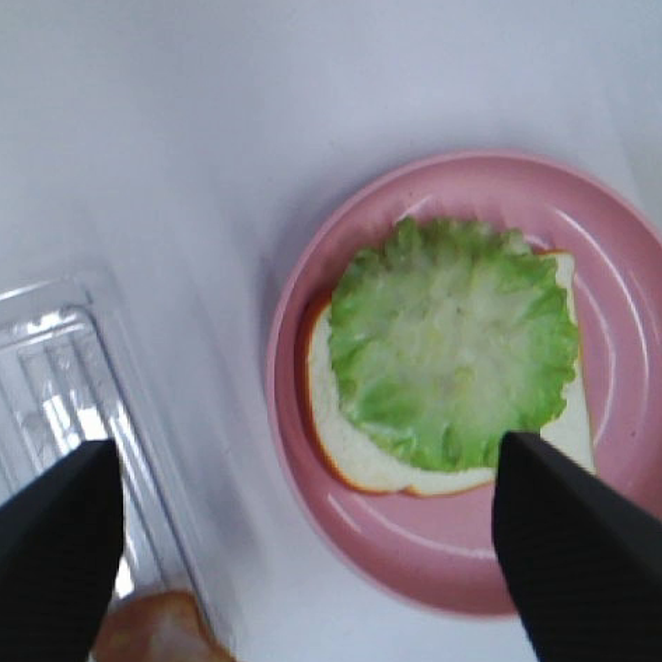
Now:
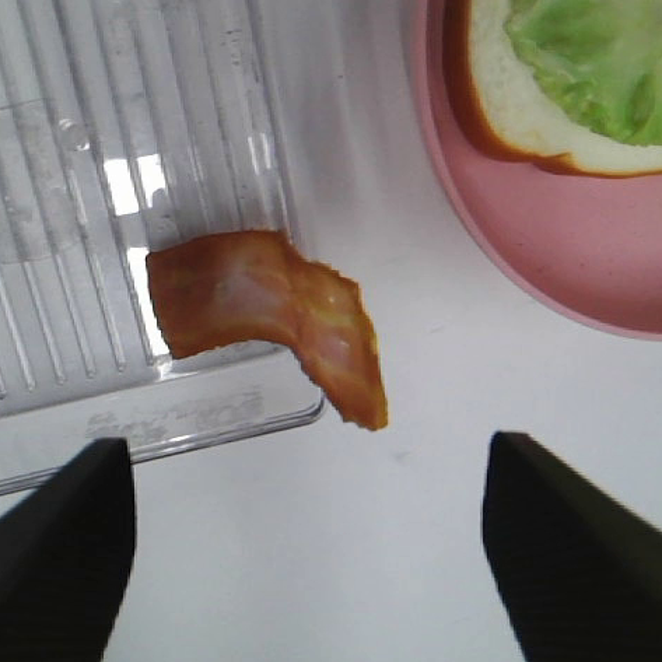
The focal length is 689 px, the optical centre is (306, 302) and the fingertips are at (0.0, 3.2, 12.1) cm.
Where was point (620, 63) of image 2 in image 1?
[428, 422]
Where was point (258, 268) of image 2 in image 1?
[183, 619]
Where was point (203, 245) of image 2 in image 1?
[136, 609]
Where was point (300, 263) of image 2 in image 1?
[213, 646]
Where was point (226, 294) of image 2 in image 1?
[159, 644]
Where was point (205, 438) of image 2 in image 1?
out of view
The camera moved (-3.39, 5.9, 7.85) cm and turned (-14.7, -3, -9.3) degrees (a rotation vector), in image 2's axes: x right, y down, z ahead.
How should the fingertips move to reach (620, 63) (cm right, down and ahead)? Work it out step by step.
Match in image 1: (428, 422)
Lens distortion: small
Corrected for the turn = (428, 422) rotated by (14.7, 3, 9.3) degrees = (457, 266)
Disparity in y = 266 - 63 = 203 px
Pixels from centre = 266 - 302 = -36 px
Depth = (focal length * move down - pixels from centre * move ahead) / disparity = (689 * 5.9 - (-36) * 7.85) / 203 = (4065.1 - (-282.6)) / 203 = 4347.7 / 203 = 21.4 cm
Right of the camera ≈ 9.6 cm
Down from the camera ≈ -7.3 cm
From the fingertips = (right, down, depth) - fingertips = (9.6, -7.3, 21.4) - (0.0, 3.2, 12.1) = (9.6, -10.5, 9.3) cm
Between the fingers? no
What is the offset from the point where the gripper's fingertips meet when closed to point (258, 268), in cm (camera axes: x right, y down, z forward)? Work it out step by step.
Match in image 1: (183, 619)
Lens distortion: small
Corrected for the turn = (183, 619) rotated by (14.7, 3, 9.3) degrees = (196, 404)
Disparity in y = 404 - 268 = 136 px
Pixels from centre = 404 - 302 = 102 px
Depth = (focal length * move down - pixels from centre * move ahead) / disparity = (689 * 5.9 - 102 * 7.85) / 136 = (4065.1 - 800.7) / 136 = 3264.4 / 136 = 24.0 cm
Right of the camera = (x - centre x) * depth / focal length = (258 - 306) * 24.0 / 689 = -1.7 cm
Down from the camera = (y - centre y) * depth / focal length = (268 - 302) * 24.0 / 689 = -1.2 cm
From the fingertips = (right, down, depth) - fingertips = (-1.7, -1.2, 24.0) - (0.0, 3.2, 12.1) = (-1.7, -4.4, 11.9) cm
Between the fingers? no
